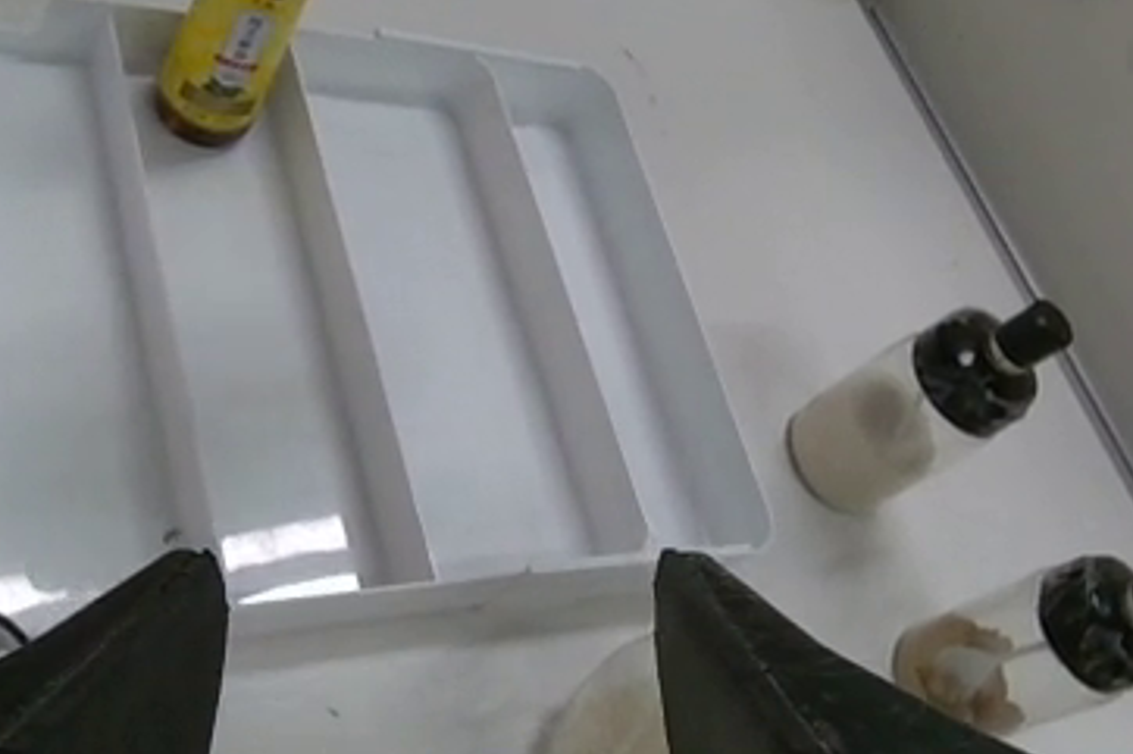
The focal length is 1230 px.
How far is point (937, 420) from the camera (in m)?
0.562
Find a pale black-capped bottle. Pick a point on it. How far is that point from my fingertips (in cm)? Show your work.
Where the fingertips would meet: pixel (435, 574), depth ≈ 14.9 cm
Pale black-capped bottle: pixel (924, 405), depth ≈ 56.2 cm
Forward = object depth − fingertip depth = 56.2 − 14.9 = 41.3 cm
Right of the fingertips ≈ 20.8 cm
Down from the fingertips ≈ -3.2 cm
Distance = √(forward² + right² + down²) = √(41.3² + 20.8² + (-3.2)²) = 46.4 cm
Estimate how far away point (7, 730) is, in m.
0.088
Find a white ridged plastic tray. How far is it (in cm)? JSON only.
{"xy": [374, 351], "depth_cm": 49.2}
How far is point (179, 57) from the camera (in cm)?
49.6
